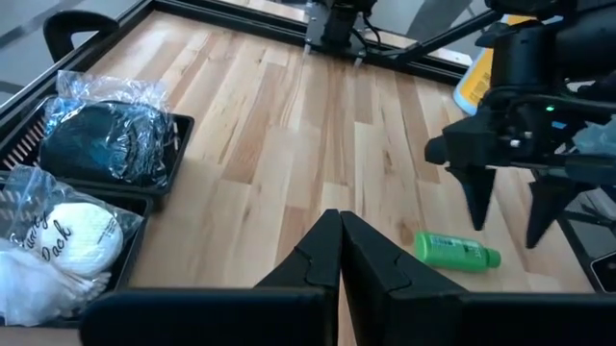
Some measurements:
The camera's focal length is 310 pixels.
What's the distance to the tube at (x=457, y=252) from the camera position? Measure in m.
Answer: 0.359
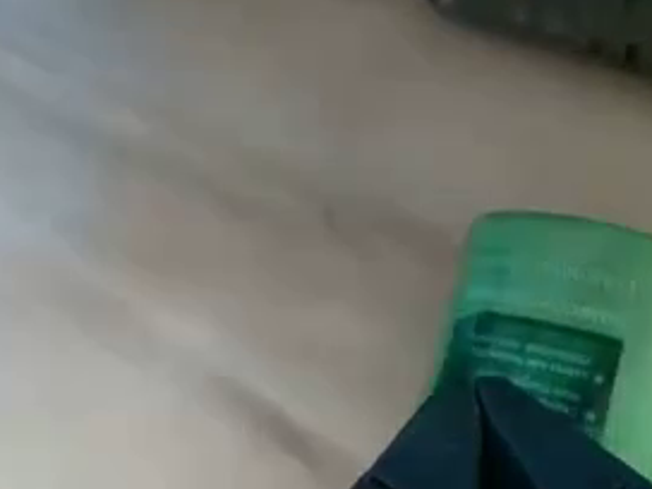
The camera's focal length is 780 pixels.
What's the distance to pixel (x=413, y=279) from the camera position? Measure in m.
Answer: 0.143
